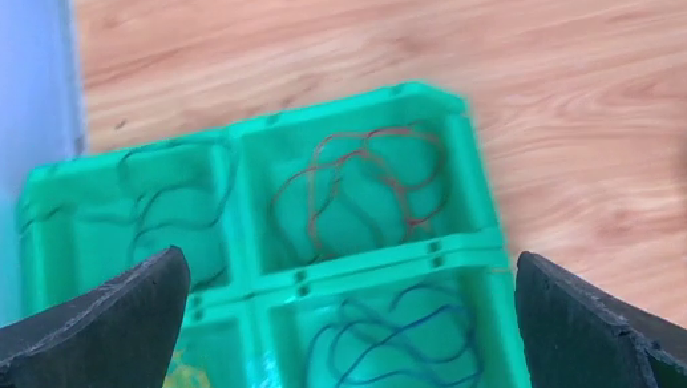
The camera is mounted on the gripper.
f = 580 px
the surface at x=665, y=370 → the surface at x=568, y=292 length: 3.5 centimeters.
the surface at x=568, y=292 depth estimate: 11.3 centimeters.
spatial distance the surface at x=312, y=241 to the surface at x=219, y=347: 10.7 centimeters.
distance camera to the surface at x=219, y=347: 43.0 centimeters.
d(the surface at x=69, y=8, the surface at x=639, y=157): 52.3 centimeters.
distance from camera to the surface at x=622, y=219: 44.3 centimeters.
